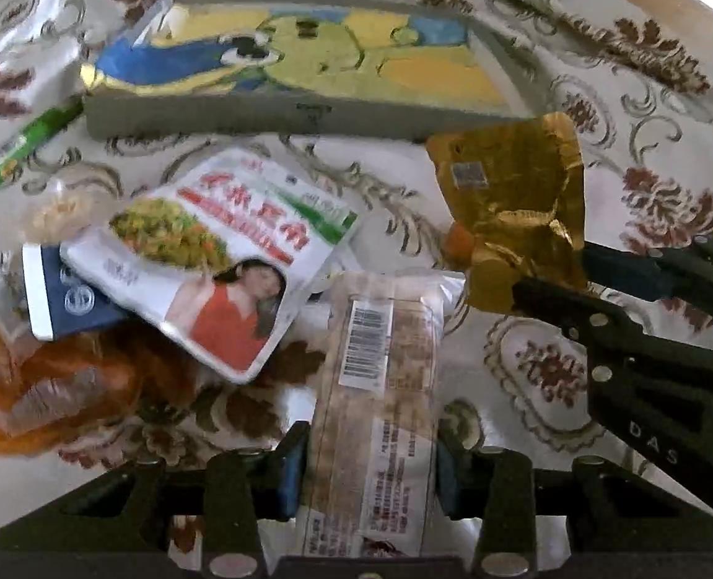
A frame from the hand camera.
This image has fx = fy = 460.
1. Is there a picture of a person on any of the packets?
Yes, one packet shows a woman with dark hair.
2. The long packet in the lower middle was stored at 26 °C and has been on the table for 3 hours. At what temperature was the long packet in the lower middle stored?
26 °C.
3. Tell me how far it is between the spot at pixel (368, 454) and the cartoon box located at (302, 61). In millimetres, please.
381
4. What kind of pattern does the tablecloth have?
Floral motifs with curling scrolls.
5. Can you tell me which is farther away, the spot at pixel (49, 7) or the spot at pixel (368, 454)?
spot at pixel (49, 7)
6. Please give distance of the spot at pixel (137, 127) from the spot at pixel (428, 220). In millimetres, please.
213
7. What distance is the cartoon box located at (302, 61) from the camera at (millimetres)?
395
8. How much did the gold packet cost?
Can't tell from the photo.
